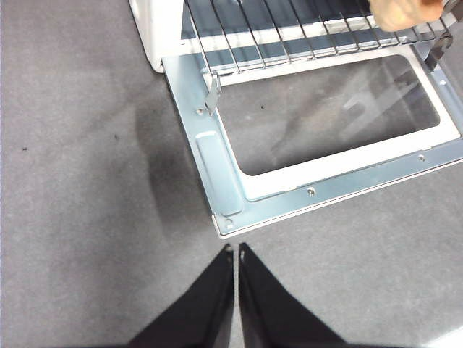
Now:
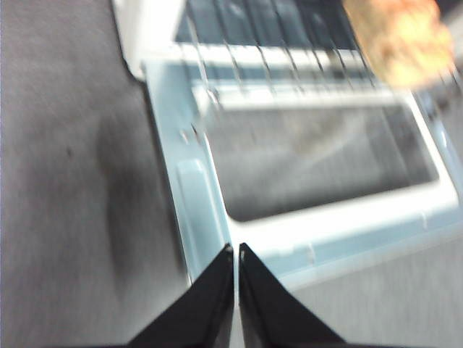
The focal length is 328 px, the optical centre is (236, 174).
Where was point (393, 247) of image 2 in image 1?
[390, 183]
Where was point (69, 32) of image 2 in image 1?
[103, 45]
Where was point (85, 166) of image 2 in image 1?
[129, 146]
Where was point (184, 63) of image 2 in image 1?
[194, 55]
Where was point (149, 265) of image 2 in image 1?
[186, 215]
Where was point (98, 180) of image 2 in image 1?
[140, 156]
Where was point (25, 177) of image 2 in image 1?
[88, 159]
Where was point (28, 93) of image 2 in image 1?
[81, 97]
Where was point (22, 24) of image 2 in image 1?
[68, 44]
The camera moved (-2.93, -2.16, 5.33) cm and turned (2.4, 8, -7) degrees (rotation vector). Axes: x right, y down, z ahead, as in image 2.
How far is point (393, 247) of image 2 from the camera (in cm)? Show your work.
In image 1: (390, 183)
Lens distortion: small
Without the rotation = (390, 183) rotated by (-2.4, -8, 7) degrees = (335, 211)
Shift in x = 335 - 393 = -58 px
Pixels from centre = 335 - 236 = 99 px
Depth = (focal length * move right - pixels from centre * move ahead) / shift = (328 * (-2.93) - 99 * 5.33) / (-58) = (-961.04 - 527.67) / (-58) = -1488.71 / (-58) = 25.7 cm
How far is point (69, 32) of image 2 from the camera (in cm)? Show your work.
In image 1: (103, 45)
Lens distortion: small
Without the rotation = (103, 45) rotated by (-2.4, -8, 7) degrees = (66, 34)
Shift in x = 66 - 69 = -3 px, too small to triangulate
Depth by eye ≈ 25.9 cm
